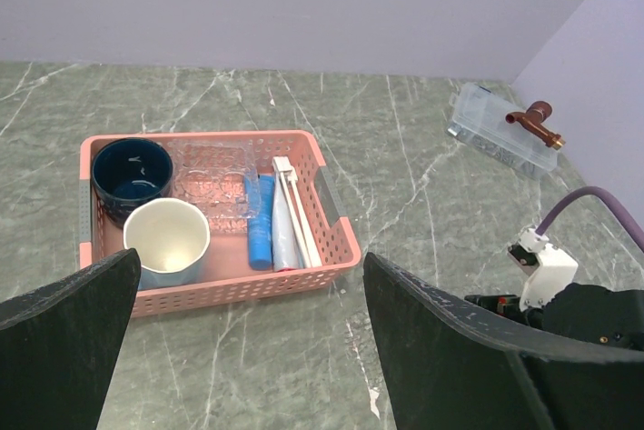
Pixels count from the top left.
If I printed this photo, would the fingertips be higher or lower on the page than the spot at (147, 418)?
The fingertips are higher in the photo.
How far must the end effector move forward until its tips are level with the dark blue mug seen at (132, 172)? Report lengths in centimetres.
26.4 cm.
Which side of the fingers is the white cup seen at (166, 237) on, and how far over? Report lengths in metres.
It comes to 0.097 m left.
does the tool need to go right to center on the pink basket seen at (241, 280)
No
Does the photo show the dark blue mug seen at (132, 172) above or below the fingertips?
The dark blue mug seen at (132, 172) appears above the fingertips in the photo.
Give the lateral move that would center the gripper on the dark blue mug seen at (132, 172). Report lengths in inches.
It comes to 6.4 in left.
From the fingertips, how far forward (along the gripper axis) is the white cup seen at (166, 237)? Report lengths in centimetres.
15.3 cm more.
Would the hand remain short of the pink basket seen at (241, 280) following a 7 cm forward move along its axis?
Yes
